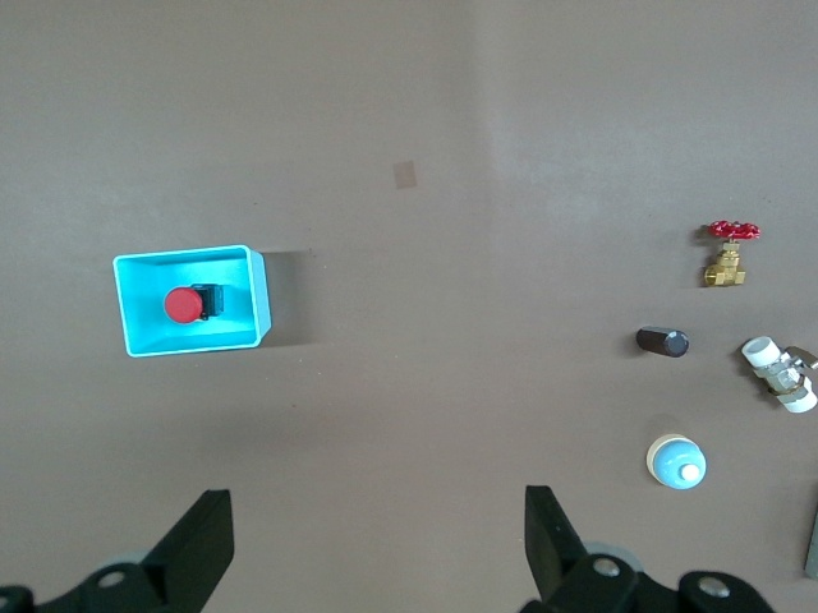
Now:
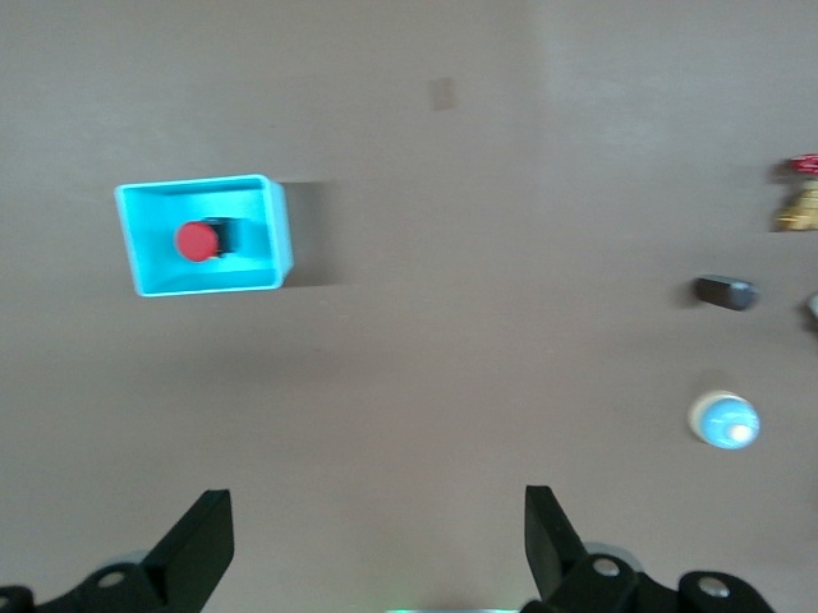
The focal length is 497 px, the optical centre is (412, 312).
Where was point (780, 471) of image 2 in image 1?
[734, 511]
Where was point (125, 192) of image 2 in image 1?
[120, 262]
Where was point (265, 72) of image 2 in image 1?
[249, 158]
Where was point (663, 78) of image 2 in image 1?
[593, 159]
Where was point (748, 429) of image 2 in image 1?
[697, 469]
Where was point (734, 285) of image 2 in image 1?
[671, 335]
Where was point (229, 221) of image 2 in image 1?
[213, 287]
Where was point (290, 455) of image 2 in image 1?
[268, 510]
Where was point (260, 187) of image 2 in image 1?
[242, 256]
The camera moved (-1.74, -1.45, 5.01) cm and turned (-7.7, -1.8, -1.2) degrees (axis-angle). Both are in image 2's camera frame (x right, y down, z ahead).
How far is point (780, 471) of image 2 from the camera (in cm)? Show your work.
Same point in image 1: (734, 511)
Lens distortion: small
Corrected for the turn = (734, 511) rotated by (7.7, 1.8, 1.2) degrees = (738, 447)
Parallax in x = 738 - 780 = -42 px
Pixels from centre = 738 - 412 = 326 px
Depth = (focal length · move right - pixels from centre · move ahead) / parallax = (497 · (-1.74) - 326 · 5.01) / (-42) = (-864.78 - 1633.26) / (-42) = -2498.04 / (-42) = 59.5 cm
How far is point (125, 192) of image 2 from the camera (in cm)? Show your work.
Same point in image 1: (120, 262)
Lens distortion: small
Corrected for the turn = (120, 262) rotated by (7.7, 1.8, 1.2) degrees = (136, 189)
Parallax in x = 136 - 125 = 11 px
Pixels from centre = 136 - 412 = -276 px
Depth = (focal length · move right - pixels from centre · move ahead) / parallax = (497 · (-1.74) - (-276) · 5.01) / 11 = (-864.78 - (-1382.76)) / 11 = 517.98 / 11 = 47.1 cm
